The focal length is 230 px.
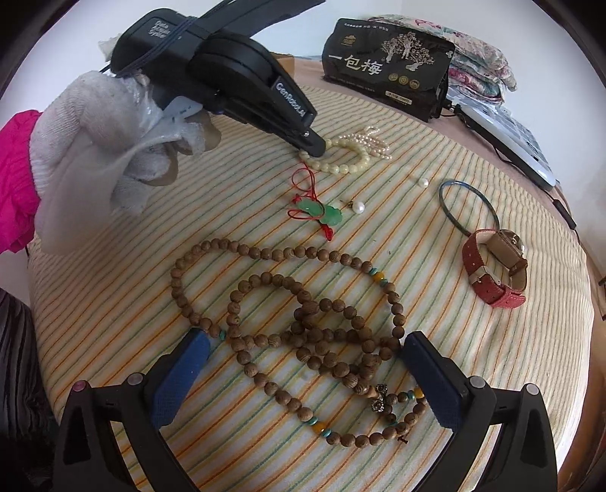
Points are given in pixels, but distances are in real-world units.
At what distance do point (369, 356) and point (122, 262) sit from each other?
0.17 meters

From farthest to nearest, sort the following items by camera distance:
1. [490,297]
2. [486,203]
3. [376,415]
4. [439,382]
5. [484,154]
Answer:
[484,154]
[486,203]
[490,297]
[376,415]
[439,382]

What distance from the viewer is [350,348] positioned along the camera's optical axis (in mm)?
112

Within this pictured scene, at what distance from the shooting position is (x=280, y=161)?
0.19 m

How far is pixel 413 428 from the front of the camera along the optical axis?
3.41 inches

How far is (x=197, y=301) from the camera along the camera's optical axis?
0.12 meters

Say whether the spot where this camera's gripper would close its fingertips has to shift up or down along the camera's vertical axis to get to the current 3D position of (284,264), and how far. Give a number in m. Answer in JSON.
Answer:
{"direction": "up", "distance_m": 0.035}

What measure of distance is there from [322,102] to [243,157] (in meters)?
0.18

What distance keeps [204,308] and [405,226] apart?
0.14 m

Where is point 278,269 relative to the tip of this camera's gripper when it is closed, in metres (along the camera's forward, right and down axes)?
(0.005, -0.016, -0.032)

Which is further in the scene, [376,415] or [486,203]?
[486,203]

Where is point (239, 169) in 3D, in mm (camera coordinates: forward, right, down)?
(184, -56, -79)

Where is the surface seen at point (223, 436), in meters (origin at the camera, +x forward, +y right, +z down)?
(0.084, -0.039, 0.084)

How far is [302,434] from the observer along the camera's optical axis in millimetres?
88

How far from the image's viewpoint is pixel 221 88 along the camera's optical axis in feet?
0.32

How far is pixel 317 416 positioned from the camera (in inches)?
3.66

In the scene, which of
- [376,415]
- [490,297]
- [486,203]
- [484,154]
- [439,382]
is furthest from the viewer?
[484,154]

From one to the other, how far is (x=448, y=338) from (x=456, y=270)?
51mm

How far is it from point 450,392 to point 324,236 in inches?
4.53

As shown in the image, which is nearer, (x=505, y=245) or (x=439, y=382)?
(x=439, y=382)

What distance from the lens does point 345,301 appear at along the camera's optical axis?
126 mm

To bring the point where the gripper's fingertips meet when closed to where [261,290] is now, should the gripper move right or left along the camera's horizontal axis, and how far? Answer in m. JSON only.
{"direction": "left", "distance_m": 0.025}

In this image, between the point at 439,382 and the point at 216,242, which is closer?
the point at 439,382

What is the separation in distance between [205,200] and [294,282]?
0.10 meters

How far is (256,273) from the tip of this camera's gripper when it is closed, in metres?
0.04

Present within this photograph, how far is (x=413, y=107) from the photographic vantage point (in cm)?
28.9

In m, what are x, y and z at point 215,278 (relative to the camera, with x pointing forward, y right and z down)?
(0.129, -0.052, 0.009)
